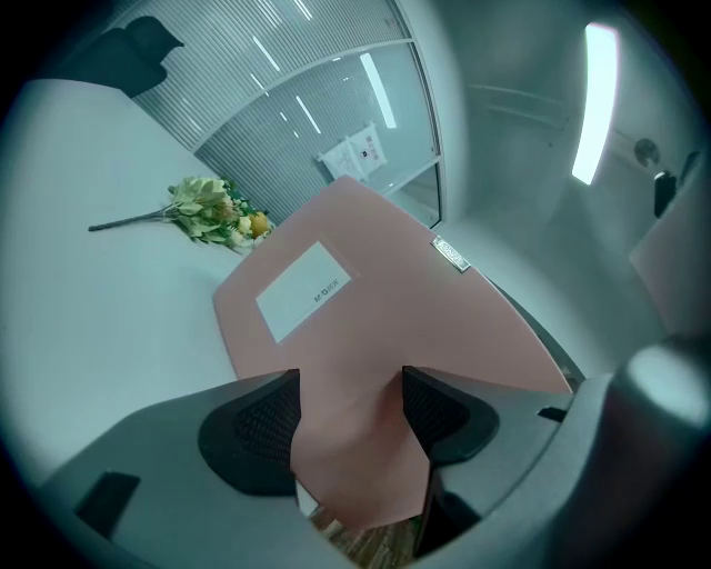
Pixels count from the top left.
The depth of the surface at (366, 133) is 951 mm.
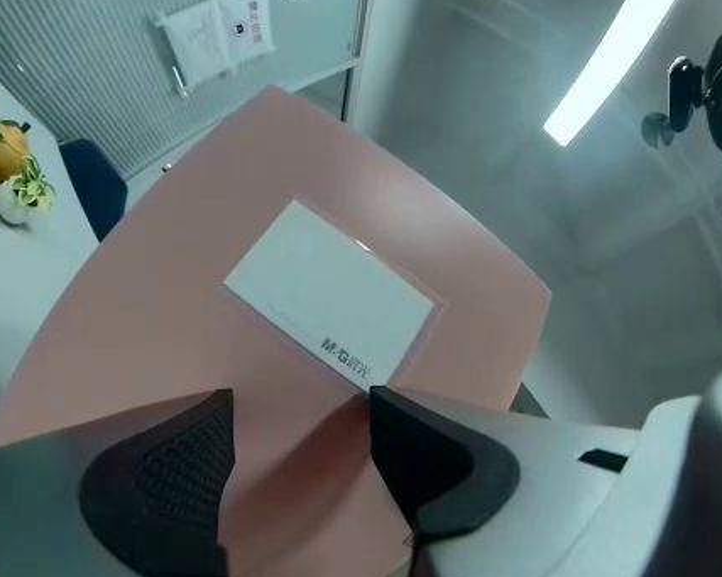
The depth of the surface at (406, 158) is 2724 mm.
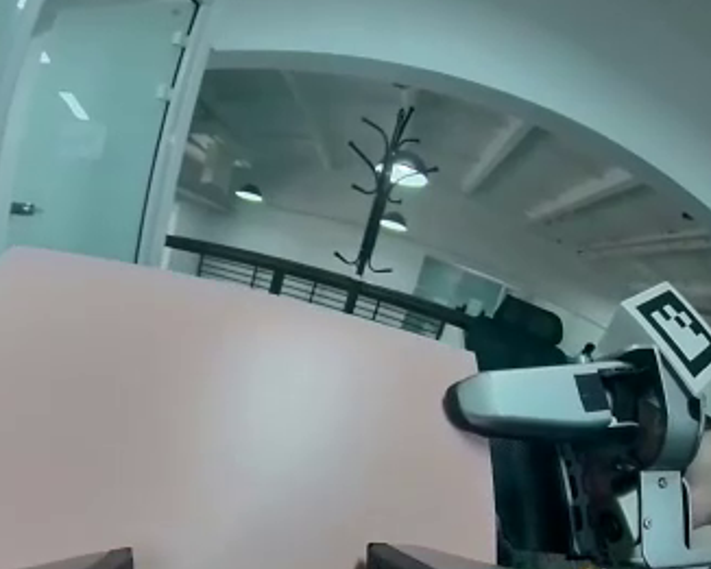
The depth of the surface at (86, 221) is 1510 mm.
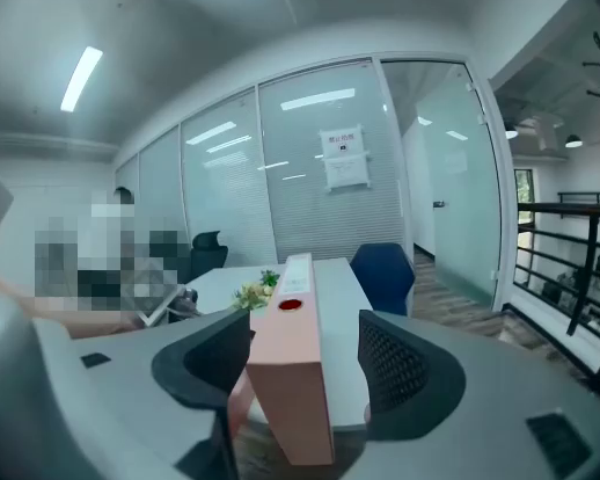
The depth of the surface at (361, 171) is 1244 mm.
